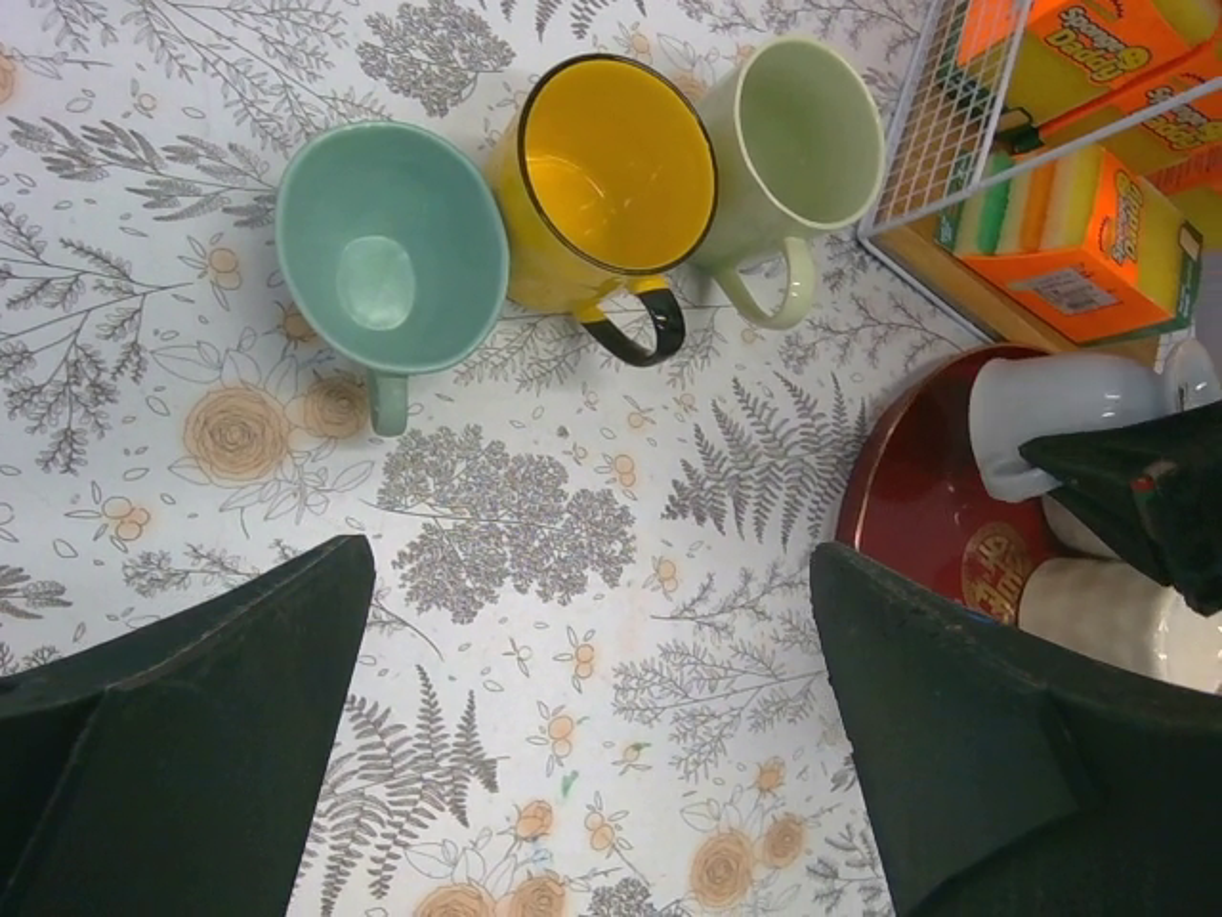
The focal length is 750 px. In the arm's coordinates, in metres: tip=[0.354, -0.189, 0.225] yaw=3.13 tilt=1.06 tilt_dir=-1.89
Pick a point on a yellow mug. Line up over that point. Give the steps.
Yellow mug: at (600, 172)
Going straight down, the gripper lands at: (379, 549)
Gap right in the image ≈ 0.090 m
Gap up in the image ≈ 0.177 m
Image right, in the arm's axes = (cos(yaw), sin(yaw)) = (cos(3.13), sin(3.13)) = (-1.000, 0.012)
Image up, in the arm's axes = (-sin(yaw), cos(yaw)) = (-0.012, -1.000)
Move = gap right × image right + gap up × image up = 0.090 × (-1.000, 0.012) + 0.177 × (-0.012, -1.000) = (-0.092, -0.176) m
Goal = tip + move = (0.354, -0.189) + (-0.092, -0.176) = (0.262, -0.365) m
Distance to move = √((-0.092)² + (-0.176)²) = 0.199 m
Lined up before the move (within 0.02 m)? 0.199 ≥ 0.02, so no
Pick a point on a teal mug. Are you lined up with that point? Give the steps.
Teal mug: at (392, 247)
Going straight down, the gripper lands at: (379, 549)
Gap right in the image ≈ -0.002 m
Gap up in the image ≈ 0.133 m
Image right, in the arm's axes = (cos(yaw), sin(yaw)) = (cos(3.13), sin(3.13)) = (-1.000, 0.012)
Image up, in the arm's axes = (-sin(yaw), cos(yaw)) = (-0.012, -1.000)
Move = gap right × image right + gap up × image up = -0.002 × (-1.000, 0.012) + 0.133 × (-0.012, -1.000) = (0.000, -0.133) m
Goal = tip + move = (0.354, -0.189) + (0.000, -0.133) = (0.354, -0.322) m
Distance to move = √(0.000² + (-0.133)²) = 0.133 m
Lined up (within 0.02 m)? 0.133 ≥ 0.02, so no
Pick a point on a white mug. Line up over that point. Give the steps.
White mug: at (1096, 610)
Going straight down, the gripper lands at: (379, 549)
Gap right in the image ≈ 0.423 m
Gap up in the image ≈ -0.038 m
Image right, in the arm's axes = (cos(yaw), sin(yaw)) = (cos(3.13), sin(3.13)) = (-1.000, 0.012)
Image up, in the arm's axes = (-sin(yaw), cos(yaw)) = (-0.012, -1.000)
Move = gap right × image right + gap up × image up = 0.423 × (-1.000, 0.012) + (-0.038) × (-0.012, -1.000) = (-0.423, 0.043) m
Goal = tip + move = (0.354, -0.189) + (-0.423, 0.043) = (-0.069, -0.146) m
Distance to move = √((-0.423)² + 0.043²) = 0.425 m
Lined up before the move (within 0.02 m)? 0.425 ≥ 0.02, so no
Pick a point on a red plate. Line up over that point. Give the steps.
Red plate: at (919, 514)
Going straight down, the gripper lands at: (379, 549)
Gap right in the image ≈ 0.328 m
Gap up in the image ≈ 0.021 m
Image right, in the arm's axes = (cos(yaw), sin(yaw)) = (cos(3.13), sin(3.13)) = (-1.000, 0.012)
Image up, in the arm's axes = (-sin(yaw), cos(yaw)) = (-0.012, -1.000)
Move = gap right × image right + gap up × image up = 0.328 × (-1.000, 0.012) + 0.021 × (-0.012, -1.000) = (-0.328, -0.017) m
Goal = tip + move = (0.354, -0.189) + (-0.328, -0.017) = (0.026, -0.206) m
Distance to move = √((-0.328)² + (-0.017)²) = 0.328 m
Lined up before the move (within 0.02 m)? 0.328 ≥ 0.02, so no
